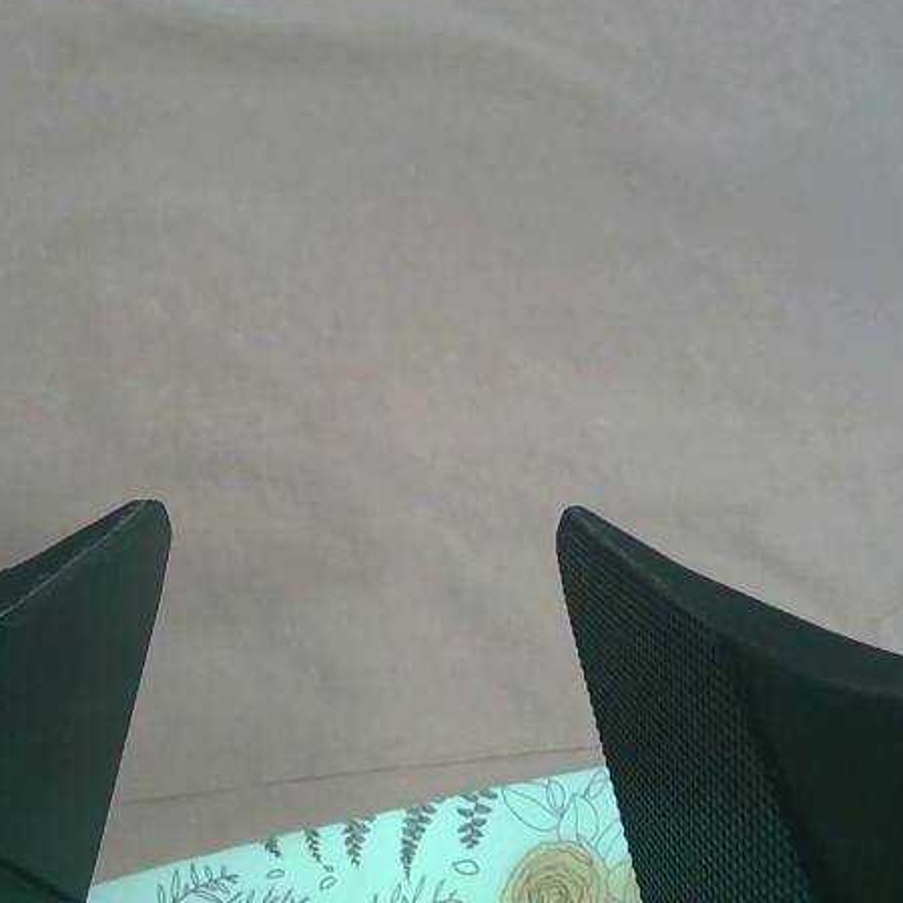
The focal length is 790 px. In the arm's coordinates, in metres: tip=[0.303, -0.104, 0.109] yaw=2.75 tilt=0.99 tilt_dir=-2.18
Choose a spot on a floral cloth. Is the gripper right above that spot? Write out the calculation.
Floral cloth: at (542, 841)
Where the gripper would land: (264, 510)
Gap right in the image ≈ 0.096 m
Gap up in the image ≈ -0.111 m
Image right, in the arm's axes = (cos(yaw), sin(yaw)) = (cos(2.75), sin(2.75)) = (-0.924, 0.382)
Image up, in the arm's axes = (-sin(yaw), cos(yaw)) = (-0.382, -0.924)
Move = gap right * image right + gap up * image up = 0.096 * (-0.924, 0.382) + (-0.111) * (-0.382, -0.924) = (-0.046, 0.139) m
Target = tip + move = (0.303, -0.104) + (-0.046, 0.139) = (0.257, 0.035) m
Distance to move = sqrt((-0.046)^2 + 0.139^2) = 0.146 m
Lined up (within 0.02 m)? 0.146 >= 0.02, so no
